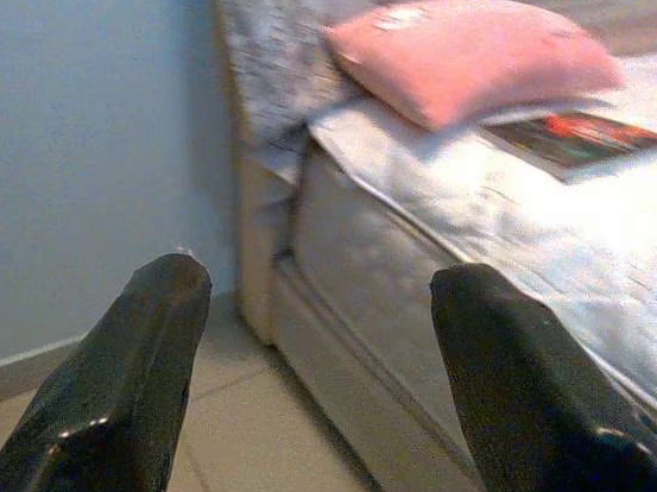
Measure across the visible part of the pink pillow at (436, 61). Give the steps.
Actual span ≈ 33.4 cm
Edge pixels: (358, 80), (580, 28)
Apparent span = √((580 - 358)² + (80 - 28)²) = 228 px
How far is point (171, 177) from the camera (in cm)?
91.7
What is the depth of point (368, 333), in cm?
73.4
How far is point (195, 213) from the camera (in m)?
0.982
